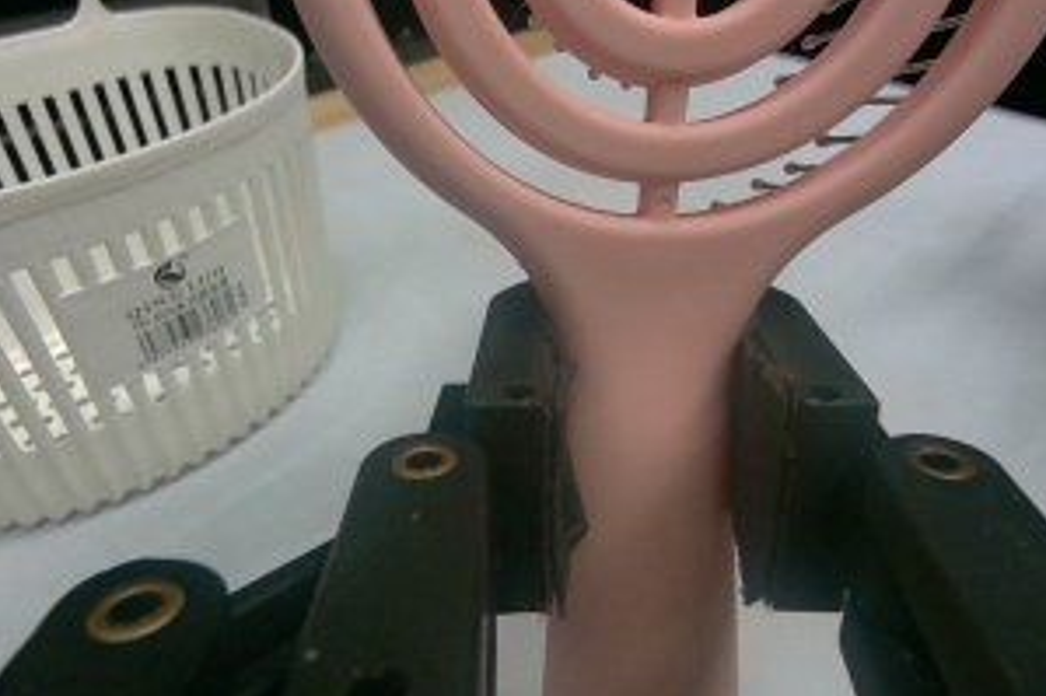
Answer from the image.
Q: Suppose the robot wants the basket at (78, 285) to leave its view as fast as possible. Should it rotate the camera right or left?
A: right
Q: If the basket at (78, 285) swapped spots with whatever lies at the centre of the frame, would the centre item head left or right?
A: left
